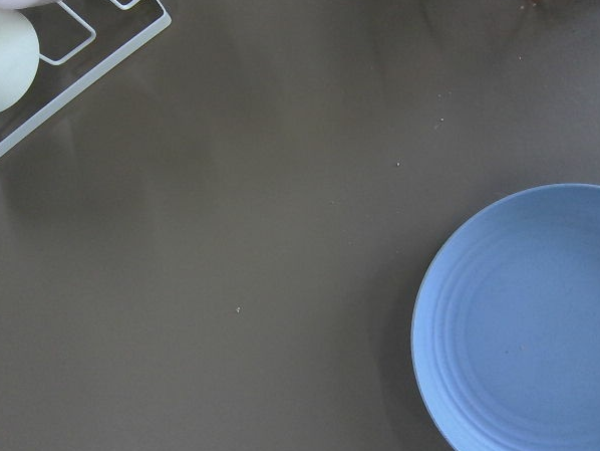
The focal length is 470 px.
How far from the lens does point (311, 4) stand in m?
0.38

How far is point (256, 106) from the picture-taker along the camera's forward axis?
38.2 cm

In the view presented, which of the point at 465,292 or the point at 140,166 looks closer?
the point at 465,292

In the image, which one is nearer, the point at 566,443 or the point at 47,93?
the point at 566,443

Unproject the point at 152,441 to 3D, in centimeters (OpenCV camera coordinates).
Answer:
(-12.0, 17.5, 37.7)

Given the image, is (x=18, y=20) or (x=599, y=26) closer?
(x=18, y=20)

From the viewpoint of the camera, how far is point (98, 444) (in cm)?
38.0

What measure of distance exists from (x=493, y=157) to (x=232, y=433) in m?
0.30

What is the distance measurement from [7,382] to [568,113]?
1.658 feet

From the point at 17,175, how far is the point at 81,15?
0.481 feet

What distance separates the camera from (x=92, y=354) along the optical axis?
1.257ft

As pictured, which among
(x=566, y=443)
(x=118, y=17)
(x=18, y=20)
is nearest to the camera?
(x=18, y=20)

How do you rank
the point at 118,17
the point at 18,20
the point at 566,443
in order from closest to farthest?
1. the point at 18,20
2. the point at 566,443
3. the point at 118,17

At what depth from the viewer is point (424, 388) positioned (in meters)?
0.35

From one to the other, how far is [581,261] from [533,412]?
121 millimetres

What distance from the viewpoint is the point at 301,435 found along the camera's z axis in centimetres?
37.0

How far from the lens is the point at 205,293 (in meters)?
0.38

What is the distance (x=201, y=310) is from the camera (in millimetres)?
379

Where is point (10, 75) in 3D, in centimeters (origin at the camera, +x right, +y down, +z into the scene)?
(-18.4, -9.5, 29.3)

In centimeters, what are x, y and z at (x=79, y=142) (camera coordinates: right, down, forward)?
(-18.6, -7.0, 39.1)

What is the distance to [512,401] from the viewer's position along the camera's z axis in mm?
359

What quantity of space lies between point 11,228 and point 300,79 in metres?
0.27

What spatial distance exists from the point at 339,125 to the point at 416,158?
0.220 feet
